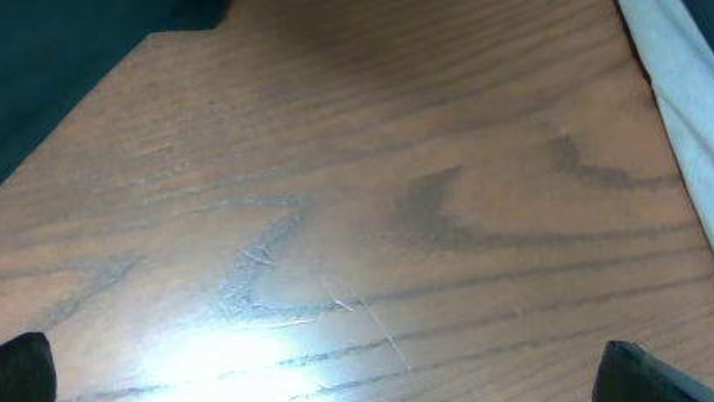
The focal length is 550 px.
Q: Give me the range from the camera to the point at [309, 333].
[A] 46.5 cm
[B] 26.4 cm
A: B
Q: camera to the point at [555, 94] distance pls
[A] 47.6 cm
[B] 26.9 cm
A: B
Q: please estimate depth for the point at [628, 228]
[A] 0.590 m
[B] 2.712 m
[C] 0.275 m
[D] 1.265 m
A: C
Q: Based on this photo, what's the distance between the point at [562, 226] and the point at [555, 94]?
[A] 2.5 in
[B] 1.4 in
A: A
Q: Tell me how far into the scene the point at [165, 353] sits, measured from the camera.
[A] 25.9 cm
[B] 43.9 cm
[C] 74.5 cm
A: A
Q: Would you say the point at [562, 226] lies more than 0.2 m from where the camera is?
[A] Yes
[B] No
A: A
